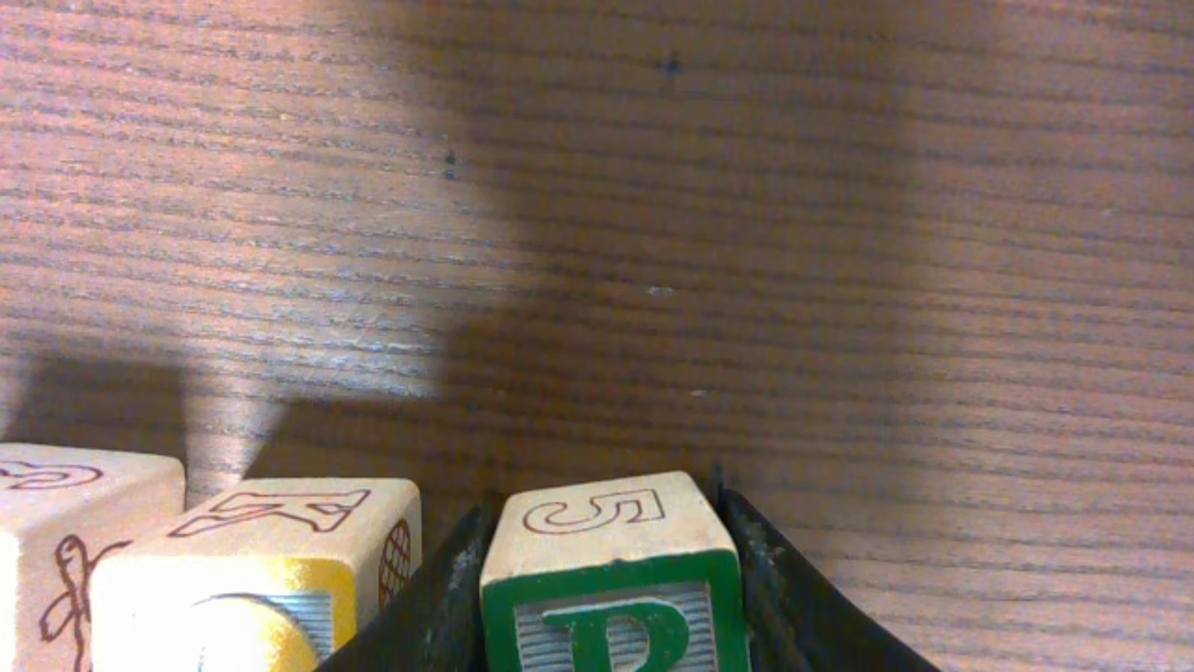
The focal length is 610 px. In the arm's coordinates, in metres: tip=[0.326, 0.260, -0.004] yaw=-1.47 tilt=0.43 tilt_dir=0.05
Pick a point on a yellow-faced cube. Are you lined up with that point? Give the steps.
Yellow-faced cube: pixel (250, 587)
Going straight down, the gripper lands at: (589, 555)
Gap right in the image ≈ -0.039 m
Gap up in the image ≈ 0.006 m (measured parallel to the ground, though from here the point appears below the landing spot)
Image right, in the arm's axes = (cos(yaw), sin(yaw)) = (cos(-1.47), sin(-1.47)) = (0.101, -0.995)
Image up, in the arm's axes = (-sin(yaw), cos(yaw)) = (0.995, 0.101)
Move = gap right × image right + gap up × image up = -0.039 × (0.101, -0.995) + 0.006 × (0.995, 0.101) = (0.002, 0.039) m
New position = tip + move = (0.326, 0.260) + (0.002, 0.039) = (0.328, 0.299) m
Distance to move = √(0.002² + 0.039²) = 0.039 m
Lined up (within 0.02 m)? 0.039 ≥ 0.02, so no
